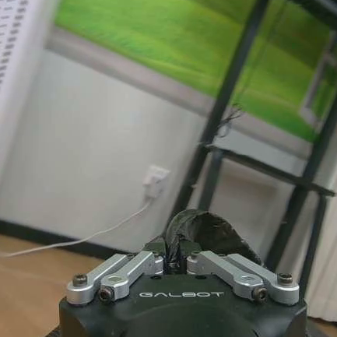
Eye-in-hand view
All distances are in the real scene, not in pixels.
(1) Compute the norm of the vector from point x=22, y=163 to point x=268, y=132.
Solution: Around 1.02 m.
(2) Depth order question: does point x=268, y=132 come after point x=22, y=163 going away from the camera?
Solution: Yes.
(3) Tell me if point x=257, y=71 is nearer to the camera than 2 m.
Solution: Yes.
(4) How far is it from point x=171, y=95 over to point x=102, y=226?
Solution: approx 0.59 m
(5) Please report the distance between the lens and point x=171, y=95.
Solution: I'd estimate 1.21 m.
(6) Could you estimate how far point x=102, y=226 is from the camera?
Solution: Depth: 1.22 m.
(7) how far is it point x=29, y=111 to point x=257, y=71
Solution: Straight line: 0.92 m.
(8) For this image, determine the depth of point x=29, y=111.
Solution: It's about 1.06 m away.
